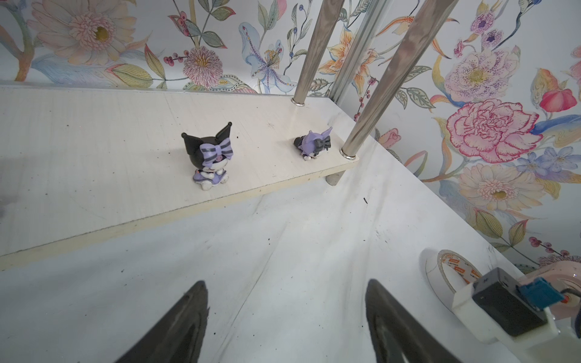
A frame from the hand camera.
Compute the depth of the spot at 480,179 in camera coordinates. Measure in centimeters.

49.2

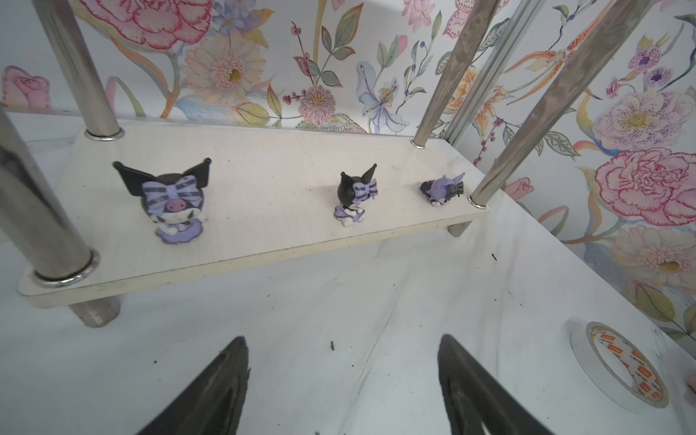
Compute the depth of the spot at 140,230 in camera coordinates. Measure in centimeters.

19.4

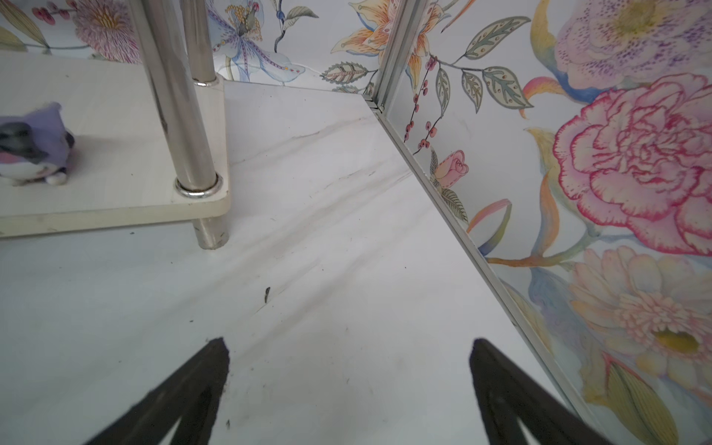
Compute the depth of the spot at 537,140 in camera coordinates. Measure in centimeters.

29.5

